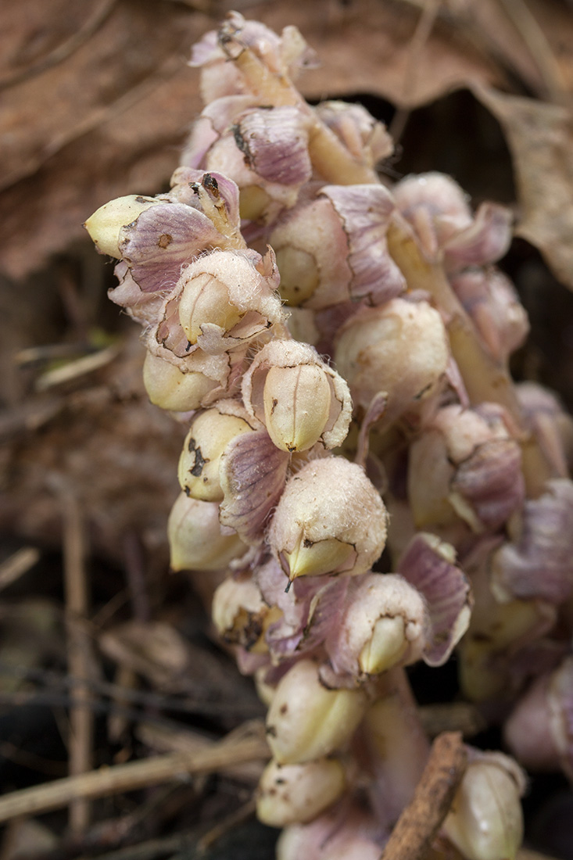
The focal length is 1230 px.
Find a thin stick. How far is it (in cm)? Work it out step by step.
Position in the image: (78, 652)
Opposite edges: (66, 487), (81, 830)
Span in the image = sqrt((81 - 66)**2 + (830 - 487)**2) = 343 px
Real span ~ 5.4 cm
Distance from the camera = focal length * real span / span in the image = 1230 * 5.4 / 343 = 19.4 cm
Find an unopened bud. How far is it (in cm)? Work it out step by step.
Position in the image: (327, 521)
Opposite edges: (291, 579), (360, 467)
Span in the image = sqrt((360 - 291)**2 + (579 - 467)**2) = 132 px
Real span ~ 1.2 cm
Distance from the camera = focal length * real span / span in the image = 1230 * 1.2 / 132 = 11.2 cm
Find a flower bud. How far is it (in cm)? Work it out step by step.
Position in the image: (337, 248)
Opposite edges: (284, 298), (392, 199)
Span in the image = sqrt((392 - 284)**2 + (298 - 199)**2) = 147 px
Real span ~ 1.5 cm
Distance from the camera = focal length * real span / span in the image = 1230 * 1.5 / 147 = 12.6 cm
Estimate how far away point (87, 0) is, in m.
0.20
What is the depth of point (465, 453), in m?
0.13
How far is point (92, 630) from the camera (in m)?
0.19
